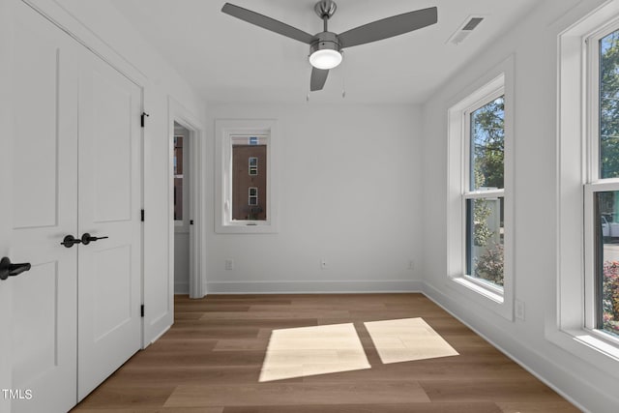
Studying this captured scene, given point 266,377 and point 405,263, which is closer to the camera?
point 266,377

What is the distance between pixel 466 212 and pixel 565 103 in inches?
64.8

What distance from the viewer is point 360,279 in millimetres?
4309

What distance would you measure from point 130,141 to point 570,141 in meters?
2.79

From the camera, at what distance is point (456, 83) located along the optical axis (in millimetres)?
3340

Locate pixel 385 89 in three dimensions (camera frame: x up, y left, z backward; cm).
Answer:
(127, -82, -373)

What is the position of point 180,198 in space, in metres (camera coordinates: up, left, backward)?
(0.10, 1.67, -4.44)

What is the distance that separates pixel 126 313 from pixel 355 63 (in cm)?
269

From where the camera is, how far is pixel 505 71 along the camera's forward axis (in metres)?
2.52

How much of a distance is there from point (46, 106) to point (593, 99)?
2.86 metres

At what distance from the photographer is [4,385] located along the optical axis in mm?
1032

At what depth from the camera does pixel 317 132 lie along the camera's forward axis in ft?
14.1

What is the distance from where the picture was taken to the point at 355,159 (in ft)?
14.2

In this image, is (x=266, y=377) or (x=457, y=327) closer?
(x=266, y=377)

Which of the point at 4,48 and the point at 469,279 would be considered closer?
the point at 4,48

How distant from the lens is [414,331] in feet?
9.75

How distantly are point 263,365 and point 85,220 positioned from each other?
1438mm

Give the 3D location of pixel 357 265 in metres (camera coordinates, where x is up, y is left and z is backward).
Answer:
(-0.74, -0.60, -4.30)

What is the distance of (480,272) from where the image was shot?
10.6 ft

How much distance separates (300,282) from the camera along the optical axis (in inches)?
169

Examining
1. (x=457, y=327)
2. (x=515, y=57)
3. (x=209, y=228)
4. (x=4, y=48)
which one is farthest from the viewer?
(x=209, y=228)

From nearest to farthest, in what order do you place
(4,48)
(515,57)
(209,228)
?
(4,48), (515,57), (209,228)

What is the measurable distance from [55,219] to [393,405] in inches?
78.3
